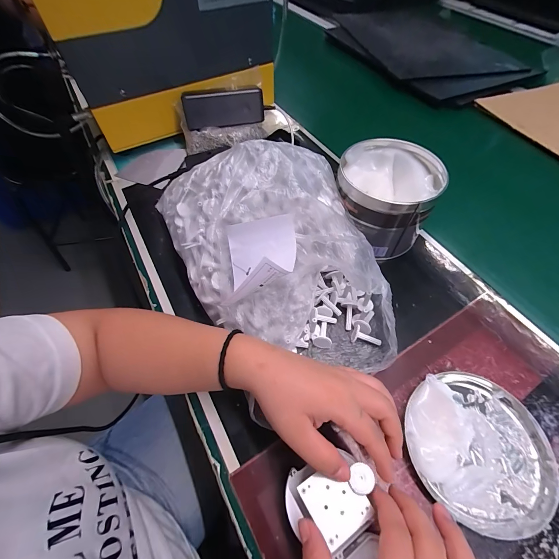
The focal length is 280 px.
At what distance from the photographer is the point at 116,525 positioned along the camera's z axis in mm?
233

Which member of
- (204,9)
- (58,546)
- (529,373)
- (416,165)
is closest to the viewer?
(58,546)

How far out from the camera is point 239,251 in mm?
311

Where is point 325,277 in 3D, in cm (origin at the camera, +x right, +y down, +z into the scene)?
(6.0, -0.3, 37.1)

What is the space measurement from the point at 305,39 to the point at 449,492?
3.581ft

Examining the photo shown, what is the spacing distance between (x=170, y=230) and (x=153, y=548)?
0.348 m

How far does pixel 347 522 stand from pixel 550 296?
81.6 cm

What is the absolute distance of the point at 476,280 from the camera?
14.64 inches

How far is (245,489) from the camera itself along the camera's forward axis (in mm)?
251

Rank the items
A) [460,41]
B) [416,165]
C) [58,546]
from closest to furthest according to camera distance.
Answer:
[58,546] → [416,165] → [460,41]

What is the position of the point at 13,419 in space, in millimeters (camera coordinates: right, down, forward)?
(-198, 104, 210)

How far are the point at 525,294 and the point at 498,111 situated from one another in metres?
0.455

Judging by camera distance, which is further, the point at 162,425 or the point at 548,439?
the point at 162,425

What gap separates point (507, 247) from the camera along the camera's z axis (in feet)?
2.284

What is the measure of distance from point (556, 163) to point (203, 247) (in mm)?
683

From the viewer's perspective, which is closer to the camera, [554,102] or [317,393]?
[317,393]

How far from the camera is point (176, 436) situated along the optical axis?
1.365 ft

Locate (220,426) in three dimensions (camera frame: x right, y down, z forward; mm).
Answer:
(-58, 146, 281)

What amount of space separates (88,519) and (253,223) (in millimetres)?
283

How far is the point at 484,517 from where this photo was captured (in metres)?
0.241

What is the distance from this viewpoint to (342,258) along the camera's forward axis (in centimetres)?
29.1

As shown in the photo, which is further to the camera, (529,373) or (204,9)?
(204,9)

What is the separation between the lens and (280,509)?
24.2 cm
